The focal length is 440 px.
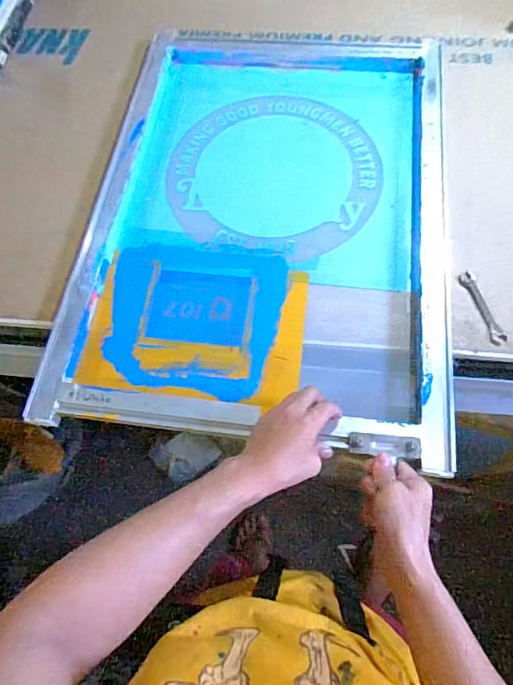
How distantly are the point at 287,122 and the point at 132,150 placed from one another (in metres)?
0.273

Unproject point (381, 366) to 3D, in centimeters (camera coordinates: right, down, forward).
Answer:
(16.9, 3.2, 60.0)

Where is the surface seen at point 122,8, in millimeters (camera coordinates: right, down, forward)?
(-274, -682, 908)

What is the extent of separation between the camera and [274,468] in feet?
1.529

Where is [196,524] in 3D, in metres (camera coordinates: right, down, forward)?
(-0.057, 0.173, 0.422)

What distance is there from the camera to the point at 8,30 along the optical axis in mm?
866

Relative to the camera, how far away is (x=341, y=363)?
60.7 cm

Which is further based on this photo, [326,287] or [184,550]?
[326,287]

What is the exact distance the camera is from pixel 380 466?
507 millimetres

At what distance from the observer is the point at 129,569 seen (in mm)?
379

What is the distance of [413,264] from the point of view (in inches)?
25.86

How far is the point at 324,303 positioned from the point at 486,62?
565mm

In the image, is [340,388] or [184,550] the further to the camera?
[340,388]

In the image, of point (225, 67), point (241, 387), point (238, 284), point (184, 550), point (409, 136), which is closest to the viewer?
point (184, 550)

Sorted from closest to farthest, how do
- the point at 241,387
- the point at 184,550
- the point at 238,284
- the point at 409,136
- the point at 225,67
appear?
the point at 184,550
the point at 241,387
the point at 238,284
the point at 409,136
the point at 225,67

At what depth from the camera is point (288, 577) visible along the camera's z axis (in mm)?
578

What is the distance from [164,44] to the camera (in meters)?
0.832

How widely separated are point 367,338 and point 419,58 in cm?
53.2

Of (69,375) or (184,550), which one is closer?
(184,550)

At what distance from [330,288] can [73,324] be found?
0.370 meters

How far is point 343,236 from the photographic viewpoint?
68.1cm

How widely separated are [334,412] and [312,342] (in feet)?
0.427

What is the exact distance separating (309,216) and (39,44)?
671 millimetres
